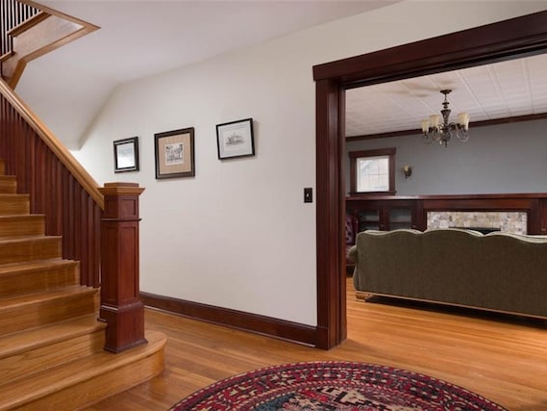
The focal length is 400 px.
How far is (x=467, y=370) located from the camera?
94.9 inches

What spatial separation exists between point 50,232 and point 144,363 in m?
1.26

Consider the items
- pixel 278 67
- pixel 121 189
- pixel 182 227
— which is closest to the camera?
pixel 121 189

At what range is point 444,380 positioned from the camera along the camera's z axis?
2254 millimetres

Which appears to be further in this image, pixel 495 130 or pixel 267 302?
pixel 495 130

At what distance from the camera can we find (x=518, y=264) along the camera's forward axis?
3288 mm

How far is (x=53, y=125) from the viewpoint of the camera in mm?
4522

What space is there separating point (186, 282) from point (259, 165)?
1.34 metres

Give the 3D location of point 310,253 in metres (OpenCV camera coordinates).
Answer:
(0.27, 0.35, 2.91)

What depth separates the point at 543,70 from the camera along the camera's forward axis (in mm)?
3969

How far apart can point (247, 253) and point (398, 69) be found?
1.78 metres

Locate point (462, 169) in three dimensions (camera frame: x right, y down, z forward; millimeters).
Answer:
(3256, -612, 6755)

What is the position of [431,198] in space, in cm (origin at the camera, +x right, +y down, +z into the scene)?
(265, -11, 661)

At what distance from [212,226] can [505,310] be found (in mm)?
2629

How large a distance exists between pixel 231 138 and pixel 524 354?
2.67 meters

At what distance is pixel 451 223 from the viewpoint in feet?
21.6

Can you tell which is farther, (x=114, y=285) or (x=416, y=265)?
(x=416, y=265)

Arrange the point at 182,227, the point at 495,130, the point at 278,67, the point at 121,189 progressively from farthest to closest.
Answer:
the point at 495,130, the point at 182,227, the point at 278,67, the point at 121,189

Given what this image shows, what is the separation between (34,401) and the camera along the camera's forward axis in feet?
6.06

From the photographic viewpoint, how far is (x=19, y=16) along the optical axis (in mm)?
3458

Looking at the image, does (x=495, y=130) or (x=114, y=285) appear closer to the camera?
(x=114, y=285)

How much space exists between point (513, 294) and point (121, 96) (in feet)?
13.8

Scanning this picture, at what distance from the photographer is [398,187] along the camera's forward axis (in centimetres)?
744
